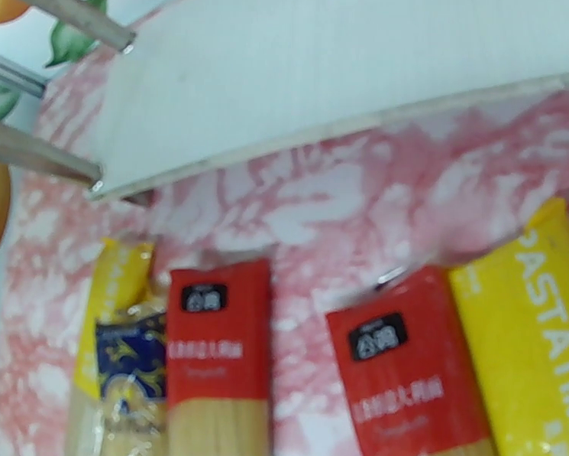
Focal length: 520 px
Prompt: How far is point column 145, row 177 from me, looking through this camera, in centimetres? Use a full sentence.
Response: Point column 145, row 177 has a depth from the camera of 41.2 cm.

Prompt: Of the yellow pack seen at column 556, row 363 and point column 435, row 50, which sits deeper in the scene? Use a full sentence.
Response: Of the yellow pack seen at column 556, row 363 and point column 435, row 50, the one with the larger depth is point column 435, row 50.

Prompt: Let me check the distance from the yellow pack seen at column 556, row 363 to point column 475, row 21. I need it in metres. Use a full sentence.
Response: Between the yellow pack seen at column 556, row 363 and point column 475, row 21, the distance is 0.198 m.

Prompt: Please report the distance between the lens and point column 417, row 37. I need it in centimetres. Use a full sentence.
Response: From the viewpoint of this photo, point column 417, row 37 is 28.8 cm away.

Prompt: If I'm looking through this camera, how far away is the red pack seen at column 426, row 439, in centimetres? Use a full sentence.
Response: In camera coordinates, the red pack seen at column 426, row 439 has a depth of 24.8 cm.

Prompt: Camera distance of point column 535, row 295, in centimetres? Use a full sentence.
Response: Point column 535, row 295 sits 24.4 cm from the camera.

